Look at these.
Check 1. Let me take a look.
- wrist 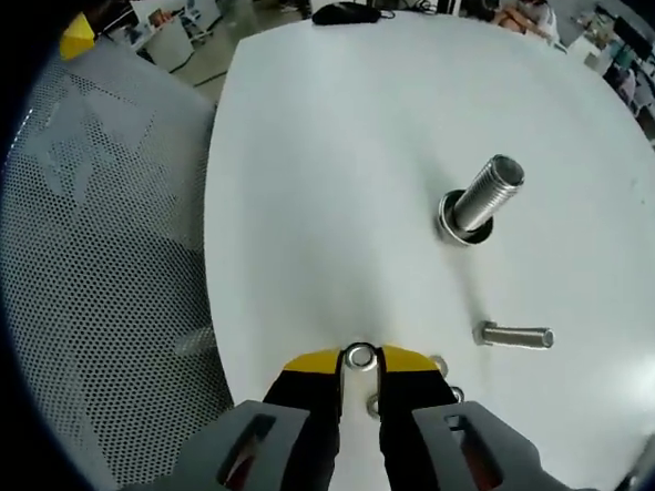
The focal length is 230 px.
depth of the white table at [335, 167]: 16.8 centimeters
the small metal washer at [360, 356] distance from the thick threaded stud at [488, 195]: 11.3 centimeters
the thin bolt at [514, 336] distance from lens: 8.1 centimeters
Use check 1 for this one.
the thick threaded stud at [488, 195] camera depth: 9.0 centimeters
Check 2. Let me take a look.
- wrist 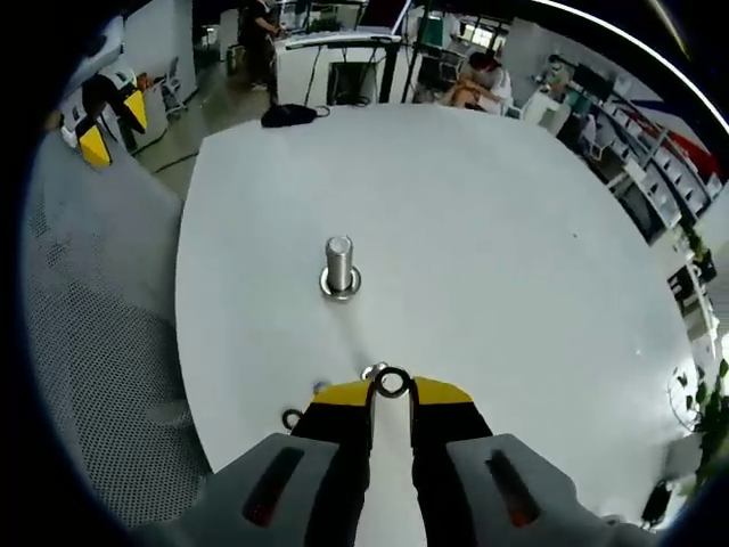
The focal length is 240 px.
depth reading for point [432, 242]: 27.5 centimeters
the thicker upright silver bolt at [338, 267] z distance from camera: 18.0 centimeters
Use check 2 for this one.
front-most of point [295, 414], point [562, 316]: Point [295, 414]
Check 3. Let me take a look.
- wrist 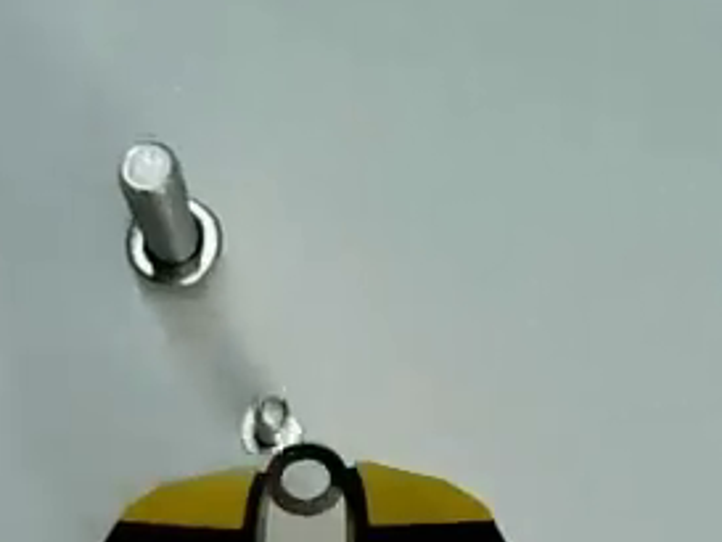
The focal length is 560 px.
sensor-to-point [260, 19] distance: 27.4 centimeters
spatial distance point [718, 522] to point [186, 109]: 32.3 centimeters
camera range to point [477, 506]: 9.3 centimeters
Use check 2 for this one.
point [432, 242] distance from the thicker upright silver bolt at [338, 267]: 13.5 centimeters
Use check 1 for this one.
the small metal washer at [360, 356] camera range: 12.9 centimeters
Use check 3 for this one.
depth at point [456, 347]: 22.1 centimeters
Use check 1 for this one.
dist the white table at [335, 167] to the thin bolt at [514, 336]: 16.0 centimeters
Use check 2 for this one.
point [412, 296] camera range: 23.4 centimeters
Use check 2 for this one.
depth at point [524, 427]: 17.4 centimeters
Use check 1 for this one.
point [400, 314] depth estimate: 13.3 centimeters
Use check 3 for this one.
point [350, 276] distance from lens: 22.6 centimeters
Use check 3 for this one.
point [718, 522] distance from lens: 20.7 centimeters
